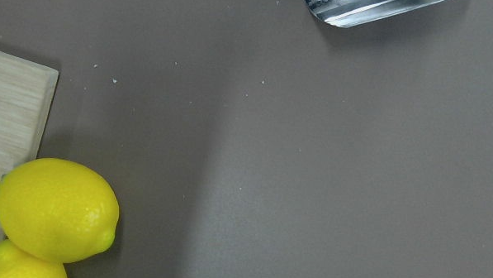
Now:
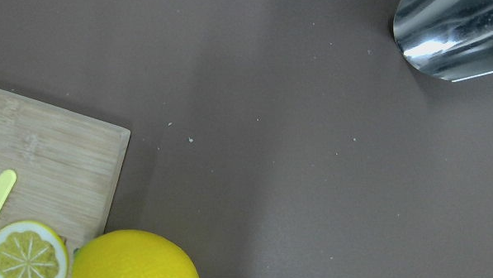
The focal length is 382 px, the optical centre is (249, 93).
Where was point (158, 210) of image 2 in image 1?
[85, 145]
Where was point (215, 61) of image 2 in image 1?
[138, 8]
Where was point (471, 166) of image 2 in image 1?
[365, 107]
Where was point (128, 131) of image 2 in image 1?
[55, 72]
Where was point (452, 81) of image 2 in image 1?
[348, 28]
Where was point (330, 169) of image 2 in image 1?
[241, 108]
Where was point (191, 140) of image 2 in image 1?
[114, 81]
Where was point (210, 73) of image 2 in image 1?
[133, 19]
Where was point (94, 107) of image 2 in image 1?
[25, 49]
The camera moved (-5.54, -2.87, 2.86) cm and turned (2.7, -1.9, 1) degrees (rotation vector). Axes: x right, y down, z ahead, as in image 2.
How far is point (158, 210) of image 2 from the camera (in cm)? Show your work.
Same point in image 1: (85, 145)
Lens distortion: small
With the camera's turn undone = (85, 145) rotated by (-2.7, 1.9, -1) degrees = (100, 165)
Shift in x = 100 - 158 = -58 px
Pixels from centre = 100 - 249 = -149 px
Depth = (focal length * move right - pixels from centre * move ahead) / shift = (382 * (-5.54) - (-149) * 2.86) / (-58) = (-2116.28 - (-426.14)) / (-58) = -1690.14 / (-58) = 29.1 cm
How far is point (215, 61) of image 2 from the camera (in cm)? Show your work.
Same point in image 1: (138, 8)
Lens distortion: small
With the camera's turn undone = (138, 8) rotated by (-2.7, 1.9, -1) degrees = (151, 29)
Shift in x = 151 - 215 = -64 px
Pixels from centre = 151 - 249 = -98 px
Depth = (focal length * move right - pixels from centre * move ahead) / shift = (382 * (-5.54) - (-98) * 2.86) / (-64) = (-2116.28 - (-280.28)) / (-64) = -1836 / (-64) = 28.7 cm
